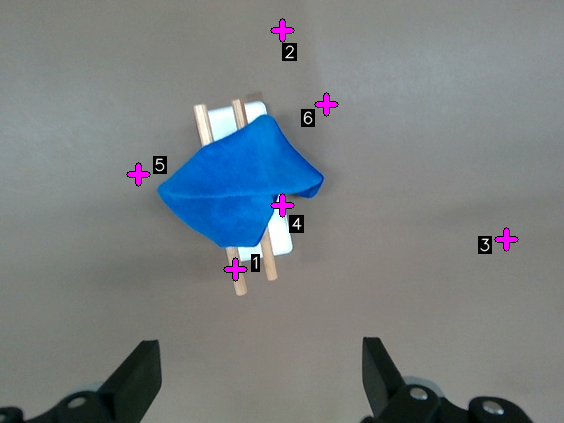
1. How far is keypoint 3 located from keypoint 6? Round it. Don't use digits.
thirty-seven centimetres
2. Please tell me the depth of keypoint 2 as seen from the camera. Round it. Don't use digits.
forty-eight centimetres
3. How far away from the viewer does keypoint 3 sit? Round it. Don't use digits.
fifty-six centimetres
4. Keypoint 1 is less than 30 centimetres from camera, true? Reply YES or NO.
NO
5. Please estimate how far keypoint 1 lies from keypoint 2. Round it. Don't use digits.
thirty-four centimetres
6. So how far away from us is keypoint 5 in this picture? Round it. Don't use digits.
fifty-three centimetres
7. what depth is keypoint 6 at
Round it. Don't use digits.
fifty-one centimetres
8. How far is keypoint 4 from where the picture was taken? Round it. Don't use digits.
fifty-four centimetres
